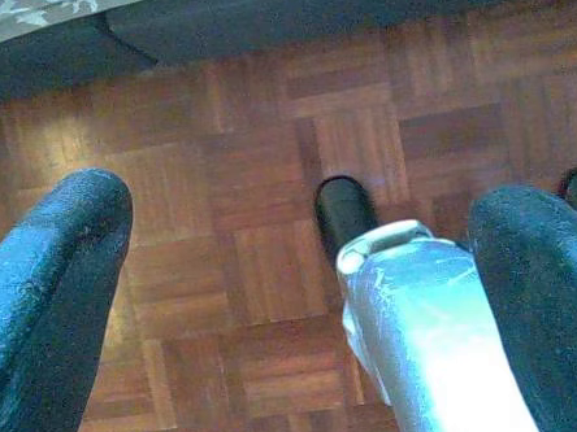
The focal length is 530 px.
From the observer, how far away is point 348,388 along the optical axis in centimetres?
71.8

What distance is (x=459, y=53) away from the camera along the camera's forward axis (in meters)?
0.641

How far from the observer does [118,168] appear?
2.234 feet

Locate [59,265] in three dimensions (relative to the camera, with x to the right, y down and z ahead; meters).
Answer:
(-0.030, 0.006, 0.068)

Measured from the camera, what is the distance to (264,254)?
68.9cm

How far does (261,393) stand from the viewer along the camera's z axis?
28.45 inches

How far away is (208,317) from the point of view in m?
0.707

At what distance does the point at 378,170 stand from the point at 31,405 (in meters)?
0.628

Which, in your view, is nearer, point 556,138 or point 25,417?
point 25,417

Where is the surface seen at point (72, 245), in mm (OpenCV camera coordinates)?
(-30, 4, 73)

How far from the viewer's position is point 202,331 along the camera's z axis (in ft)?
2.331

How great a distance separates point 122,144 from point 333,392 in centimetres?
42.7

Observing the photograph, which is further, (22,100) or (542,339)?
(22,100)

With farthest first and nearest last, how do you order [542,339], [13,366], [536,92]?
[536,92]
[542,339]
[13,366]

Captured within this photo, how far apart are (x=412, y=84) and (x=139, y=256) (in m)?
0.411

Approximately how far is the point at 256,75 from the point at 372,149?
0.172 meters

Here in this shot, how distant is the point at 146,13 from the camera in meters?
0.413

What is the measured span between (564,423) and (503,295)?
0.073ft

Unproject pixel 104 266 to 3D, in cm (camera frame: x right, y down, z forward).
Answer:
(-3.0, 0.8, 8.6)

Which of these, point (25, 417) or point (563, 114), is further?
point (563, 114)

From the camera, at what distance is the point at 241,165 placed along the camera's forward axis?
672 mm

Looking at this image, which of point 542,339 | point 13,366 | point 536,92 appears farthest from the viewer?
point 536,92
